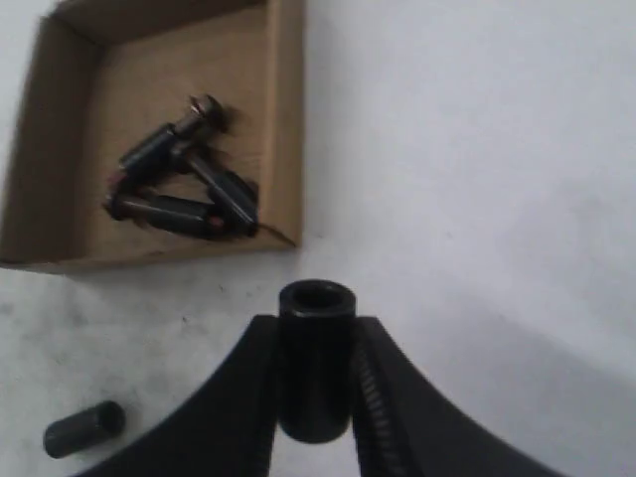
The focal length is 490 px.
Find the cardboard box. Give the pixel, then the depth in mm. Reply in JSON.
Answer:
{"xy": [289, 119], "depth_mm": 234}

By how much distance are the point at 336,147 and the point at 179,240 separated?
96mm

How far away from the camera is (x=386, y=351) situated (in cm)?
9.7

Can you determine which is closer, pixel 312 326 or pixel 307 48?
pixel 312 326

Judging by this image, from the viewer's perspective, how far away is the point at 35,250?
10.35 inches

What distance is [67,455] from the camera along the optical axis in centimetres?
23.6

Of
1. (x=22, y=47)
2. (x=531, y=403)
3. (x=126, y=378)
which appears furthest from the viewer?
(x=22, y=47)

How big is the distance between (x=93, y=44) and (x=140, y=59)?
0.034 meters

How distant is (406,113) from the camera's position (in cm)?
23.3

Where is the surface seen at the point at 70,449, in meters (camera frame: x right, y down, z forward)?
(-0.117, 0.110, 0.232)

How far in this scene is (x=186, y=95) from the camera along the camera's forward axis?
284 millimetres

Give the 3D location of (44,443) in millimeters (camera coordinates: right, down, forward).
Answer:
(-132, 109, 237)

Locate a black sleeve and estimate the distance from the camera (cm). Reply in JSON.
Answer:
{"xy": [316, 363], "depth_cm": 10.2}

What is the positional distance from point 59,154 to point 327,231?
0.559 feet

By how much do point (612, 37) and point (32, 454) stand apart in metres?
0.342

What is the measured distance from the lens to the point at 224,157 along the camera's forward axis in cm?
26.1

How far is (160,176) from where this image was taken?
0.895ft

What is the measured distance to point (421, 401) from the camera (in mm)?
80

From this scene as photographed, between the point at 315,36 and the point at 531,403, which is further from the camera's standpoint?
the point at 315,36
